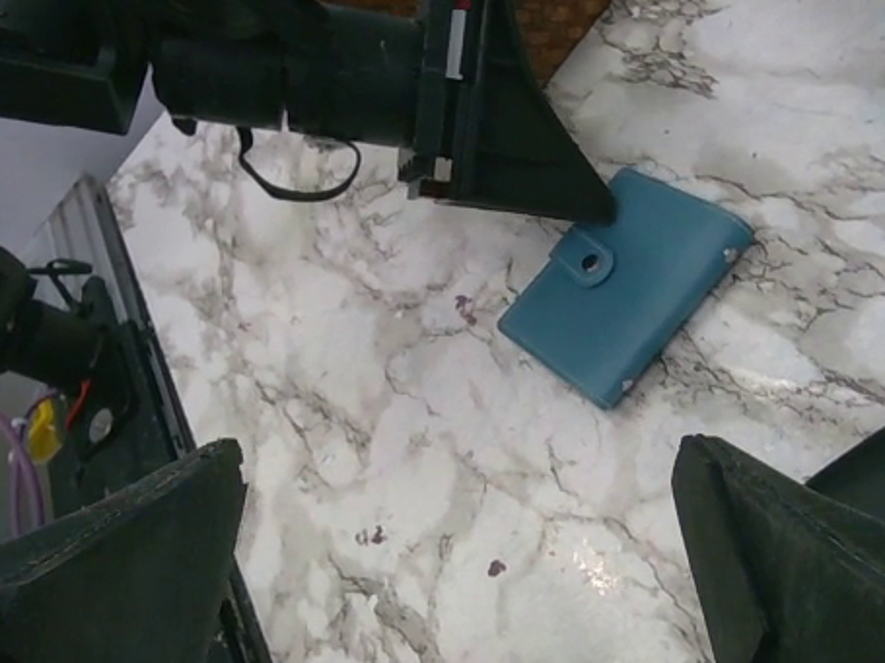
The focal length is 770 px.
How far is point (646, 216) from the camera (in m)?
0.36
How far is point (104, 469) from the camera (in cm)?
58.6
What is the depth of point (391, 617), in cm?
38.0
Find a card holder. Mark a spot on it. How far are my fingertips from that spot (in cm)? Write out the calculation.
Where the fingertips would meet: pixel (462, 457), depth ≈ 14.9 cm
Card holder: pixel (617, 288), depth ≈ 35.4 cm
Ahead = object depth - fingertip depth = 35.4 - 14.9 = 20.5 cm
Right of the fingertips ≈ 6.4 cm
Down from the fingertips ≈ -5.1 cm
Total distance = √(ahead² + right² + down²) = √(20.5² + 6.4² + (-5.1)²) = 22.1 cm
